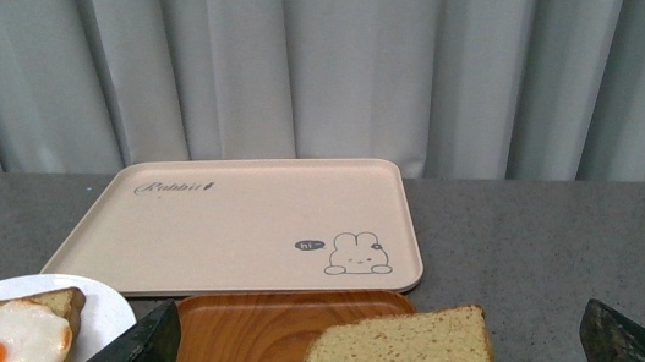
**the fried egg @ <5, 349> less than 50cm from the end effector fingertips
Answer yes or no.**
yes

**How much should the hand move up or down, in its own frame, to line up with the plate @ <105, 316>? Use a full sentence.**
The up/down move of the end effector in its own frame that lines it up with the plate @ <105, 316> is 21.3cm down.

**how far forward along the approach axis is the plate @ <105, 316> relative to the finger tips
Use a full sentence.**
To be level with the plate @ <105, 316>, the gripper must still advance 22.4cm.

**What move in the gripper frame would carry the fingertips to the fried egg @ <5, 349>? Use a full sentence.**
Measured from the fingertips in the gripper's frame, the fried egg @ <5, 349> lies 24.1cm to the left, 19.4cm down and 16.9cm forward.

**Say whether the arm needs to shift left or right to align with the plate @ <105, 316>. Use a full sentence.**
Relative to my fingers, the plate @ <105, 316> is on my left.

